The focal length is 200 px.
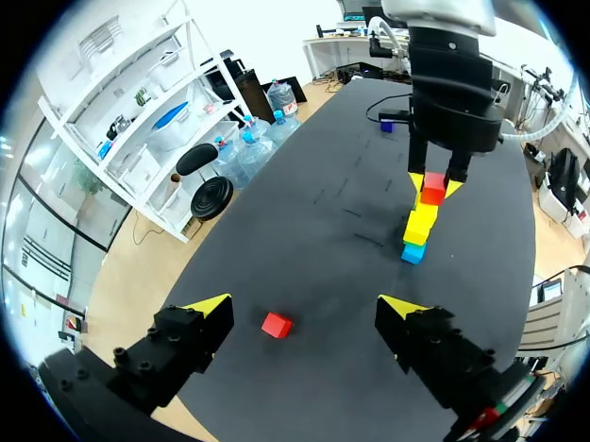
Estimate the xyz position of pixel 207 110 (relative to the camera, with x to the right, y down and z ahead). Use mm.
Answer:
(-717, -896, 1313)

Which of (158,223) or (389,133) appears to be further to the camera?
(158,223)

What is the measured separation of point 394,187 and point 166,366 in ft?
1.309

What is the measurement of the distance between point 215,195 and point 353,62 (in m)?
2.783

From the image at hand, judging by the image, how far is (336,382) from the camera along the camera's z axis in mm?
212

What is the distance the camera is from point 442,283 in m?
0.234

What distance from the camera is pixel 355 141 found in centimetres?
44.1

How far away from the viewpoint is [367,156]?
1.329ft

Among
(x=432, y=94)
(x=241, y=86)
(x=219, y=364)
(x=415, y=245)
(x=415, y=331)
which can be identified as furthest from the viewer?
(x=241, y=86)

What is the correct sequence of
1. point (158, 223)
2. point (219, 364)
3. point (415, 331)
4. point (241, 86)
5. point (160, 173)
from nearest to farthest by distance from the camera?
point (415, 331)
point (219, 364)
point (160, 173)
point (158, 223)
point (241, 86)

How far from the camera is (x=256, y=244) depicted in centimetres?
37.3

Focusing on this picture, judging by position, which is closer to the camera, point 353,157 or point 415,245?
point 415,245

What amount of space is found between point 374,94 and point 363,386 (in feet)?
2.543

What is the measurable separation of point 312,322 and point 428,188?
246mm

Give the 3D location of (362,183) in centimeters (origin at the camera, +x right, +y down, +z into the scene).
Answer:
(13.4, -7.4, 37.2)

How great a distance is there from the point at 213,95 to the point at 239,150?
0.802 metres

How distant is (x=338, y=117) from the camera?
1.687 ft

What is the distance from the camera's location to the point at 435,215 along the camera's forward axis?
207 mm

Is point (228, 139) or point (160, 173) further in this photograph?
point (228, 139)

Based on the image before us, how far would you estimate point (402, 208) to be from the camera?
0.319 metres

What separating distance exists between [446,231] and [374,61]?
116.33 inches

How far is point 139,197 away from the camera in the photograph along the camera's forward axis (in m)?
1.032

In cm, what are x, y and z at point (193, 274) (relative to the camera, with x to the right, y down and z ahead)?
(-22.1, 11.4, 38.2)
